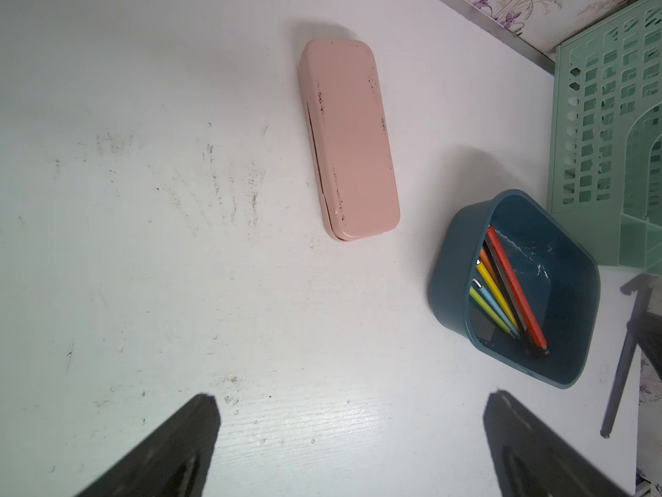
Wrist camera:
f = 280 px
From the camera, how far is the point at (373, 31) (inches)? ~11.4 in.
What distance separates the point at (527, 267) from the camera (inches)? ~15.2 in.
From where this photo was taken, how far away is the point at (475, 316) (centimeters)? ~34.9 cm.
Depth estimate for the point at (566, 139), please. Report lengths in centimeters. ~40.0 cm.
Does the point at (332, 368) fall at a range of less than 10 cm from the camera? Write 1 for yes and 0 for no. 0
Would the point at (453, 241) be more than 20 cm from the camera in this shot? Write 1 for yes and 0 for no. 1
